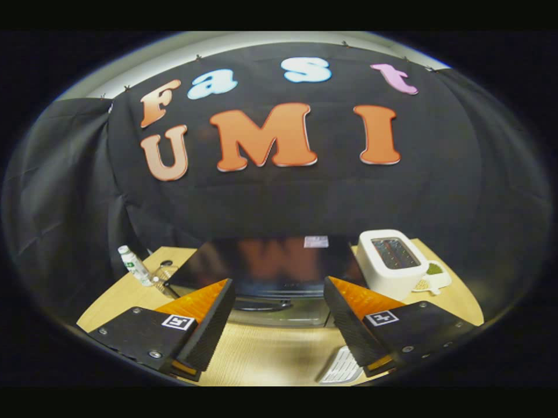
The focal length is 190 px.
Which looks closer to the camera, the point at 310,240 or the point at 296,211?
the point at 310,240

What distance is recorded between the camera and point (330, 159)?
634mm

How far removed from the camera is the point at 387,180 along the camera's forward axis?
0.625 m

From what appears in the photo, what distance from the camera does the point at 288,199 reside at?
2.372 feet

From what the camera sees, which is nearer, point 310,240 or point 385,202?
point 310,240

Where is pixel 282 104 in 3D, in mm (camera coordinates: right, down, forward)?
(12, -415, 566)

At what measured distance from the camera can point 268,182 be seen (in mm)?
706

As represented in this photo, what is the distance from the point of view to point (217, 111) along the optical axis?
1.998 ft

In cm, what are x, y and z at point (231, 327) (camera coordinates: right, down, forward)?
(-11.1, 31.8, 35.3)

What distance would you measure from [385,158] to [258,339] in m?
0.742

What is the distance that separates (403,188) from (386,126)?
27.7 cm

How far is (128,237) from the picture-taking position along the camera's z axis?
0.928 metres

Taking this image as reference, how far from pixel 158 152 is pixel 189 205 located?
1.107 feet

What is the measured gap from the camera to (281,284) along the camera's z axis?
0.291 m

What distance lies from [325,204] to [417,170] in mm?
416

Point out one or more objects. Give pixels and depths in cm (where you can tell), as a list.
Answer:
- white toaster (391, 262)
- wooden table (272, 353): 27.6 cm
- curved handle (263, 306)
- white bottle (133, 266): 46.3 cm

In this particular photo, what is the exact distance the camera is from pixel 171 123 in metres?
0.654

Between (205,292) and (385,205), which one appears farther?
(385,205)
